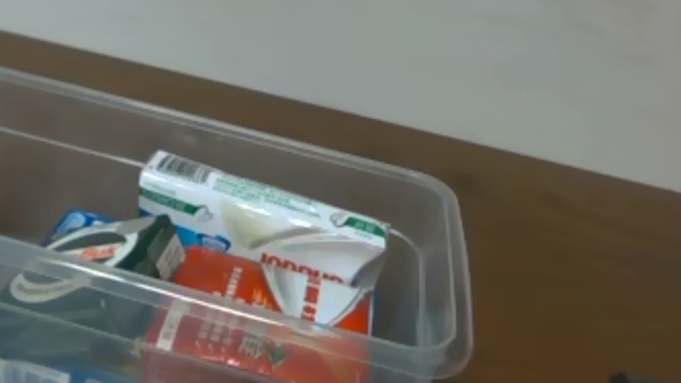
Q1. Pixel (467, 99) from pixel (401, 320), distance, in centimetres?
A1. about 32.9 cm

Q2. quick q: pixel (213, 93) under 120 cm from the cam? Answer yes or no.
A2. yes

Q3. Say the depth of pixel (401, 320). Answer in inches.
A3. about 12.4 in

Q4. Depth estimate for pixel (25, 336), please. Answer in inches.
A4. about 9.7 in

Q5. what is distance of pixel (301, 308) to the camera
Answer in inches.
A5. about 10.9 in

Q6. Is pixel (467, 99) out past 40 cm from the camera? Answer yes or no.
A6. yes

